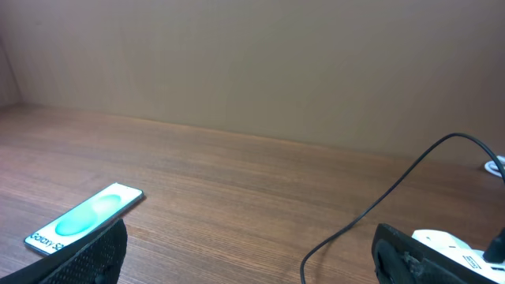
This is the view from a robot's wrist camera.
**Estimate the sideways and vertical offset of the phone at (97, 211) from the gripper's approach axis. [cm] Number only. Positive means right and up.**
-22.2, -17.4

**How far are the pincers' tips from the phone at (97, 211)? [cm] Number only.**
35.7

